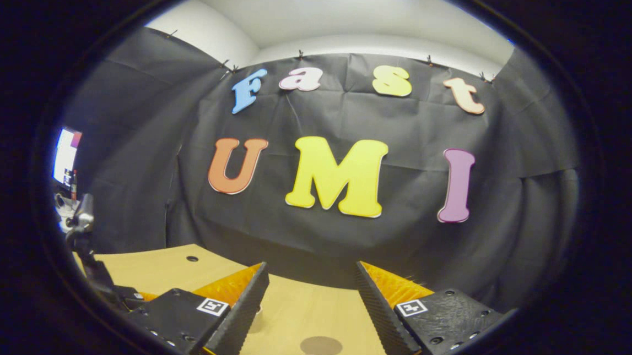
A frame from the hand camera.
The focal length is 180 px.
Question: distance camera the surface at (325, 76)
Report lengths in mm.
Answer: around 786 mm

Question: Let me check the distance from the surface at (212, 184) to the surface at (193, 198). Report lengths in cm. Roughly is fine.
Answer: around 16 cm

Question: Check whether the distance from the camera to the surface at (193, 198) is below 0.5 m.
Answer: nope

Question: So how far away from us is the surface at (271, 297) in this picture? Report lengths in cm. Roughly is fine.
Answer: around 43 cm

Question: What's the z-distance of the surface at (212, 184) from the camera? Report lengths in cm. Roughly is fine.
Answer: around 73 cm

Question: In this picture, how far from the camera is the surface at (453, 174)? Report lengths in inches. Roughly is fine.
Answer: around 19 in

